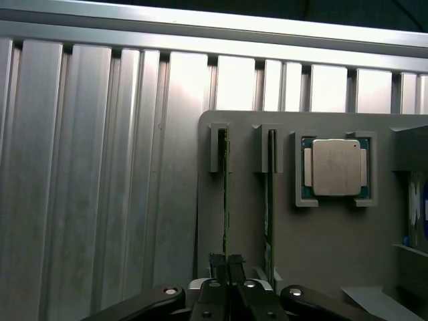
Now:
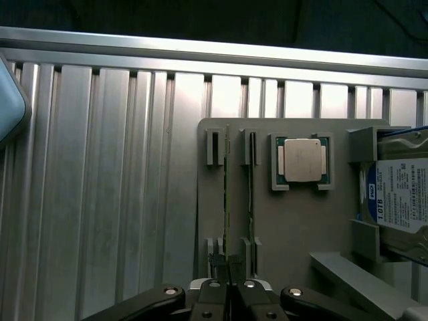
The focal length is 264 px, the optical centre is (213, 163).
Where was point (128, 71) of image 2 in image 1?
[109, 48]
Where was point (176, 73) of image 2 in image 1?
[172, 52]
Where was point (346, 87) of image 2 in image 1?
[389, 73]
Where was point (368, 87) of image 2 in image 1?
[418, 74]
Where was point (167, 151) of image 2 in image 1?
[159, 153]
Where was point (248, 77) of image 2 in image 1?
[264, 60]
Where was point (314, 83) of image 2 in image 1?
[349, 68]
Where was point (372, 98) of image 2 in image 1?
[423, 88]
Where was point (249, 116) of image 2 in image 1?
[265, 108]
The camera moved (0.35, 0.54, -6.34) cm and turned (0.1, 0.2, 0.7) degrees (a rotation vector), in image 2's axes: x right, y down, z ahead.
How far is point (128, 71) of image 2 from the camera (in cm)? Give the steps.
Same point in image 1: (109, 48)
Lens distortion: small
Without the rotation = (109, 48) rotated by (-0.1, -0.2, -0.7) degrees = (107, 50)
Shift in x = 107 - 128 = -21 px
Pixels from centre = 107 - 213 = -106 px
Depth = (focal length × move right - pixels from centre × move ahead) / shift = (264 × 0.35 - (-106) × (-6.34)) / (-21) = (92.4 - 672.04) / (-21) = -579.64 / (-21) = 27.6 cm
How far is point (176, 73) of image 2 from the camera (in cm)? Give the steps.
Same point in image 1: (172, 52)
Lens distortion: small
Without the rotation = (172, 52) rotated by (-0.1, -0.2, -0.7) degrees = (170, 53)
Shift in y = 53 - 73 = -20 px
Pixels from centre = 53 - 163 = -110 px
Depth = (focal length × move down - pixels from centre × move ahead) / shift = (264 × 0.54 - (-110) × (-6.34)) / (-20) = (142.56 - 697.4) / (-20) = -554.84 / (-20) = 27.7 cm
